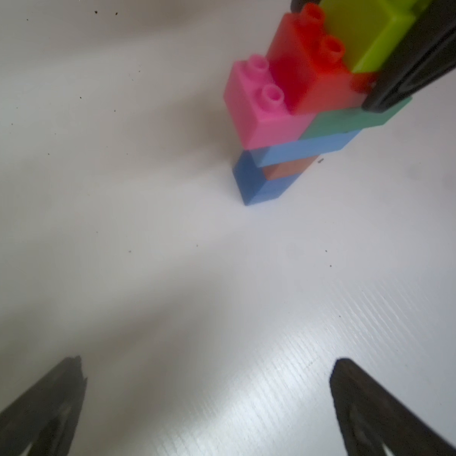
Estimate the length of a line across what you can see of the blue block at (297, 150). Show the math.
Real span ≈ 5.7 cm
Opposite edges: (253, 159), (351, 139)
Span in pixels = sqrt((351 - 253)^2 + (159 - 139)^2) = 100 px
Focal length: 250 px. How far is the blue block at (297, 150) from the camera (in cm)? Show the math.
Distance from the camera = focal length * real span / span in pixels = 250 * 5.7 / 100 = 14.2 cm
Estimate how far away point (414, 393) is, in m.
0.181
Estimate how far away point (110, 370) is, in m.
0.145
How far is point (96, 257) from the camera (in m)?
0.162
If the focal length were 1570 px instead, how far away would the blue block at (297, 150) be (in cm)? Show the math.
Distance from the camera = focal length * real span / span in pixels = 1570 * 5.7 / 100 = 89.5 cm
